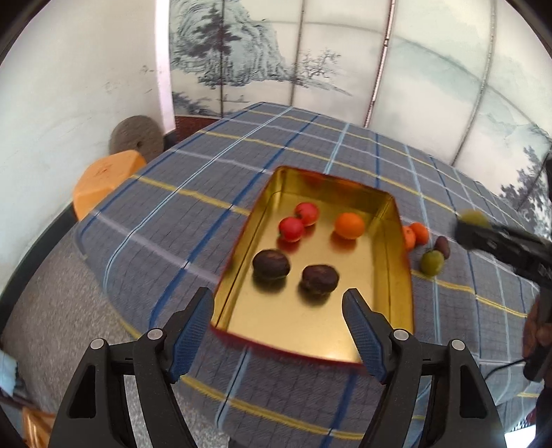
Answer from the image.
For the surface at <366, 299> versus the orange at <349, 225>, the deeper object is the orange at <349, 225>.
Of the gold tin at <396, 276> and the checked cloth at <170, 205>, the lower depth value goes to the gold tin.
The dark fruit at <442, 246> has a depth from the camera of 10.1 inches.
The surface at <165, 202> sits 11.9 inches from the camera.
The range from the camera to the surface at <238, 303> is 8.1 inches.
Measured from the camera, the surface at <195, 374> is 6.2 inches away.
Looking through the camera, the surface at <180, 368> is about 2.4 inches away.
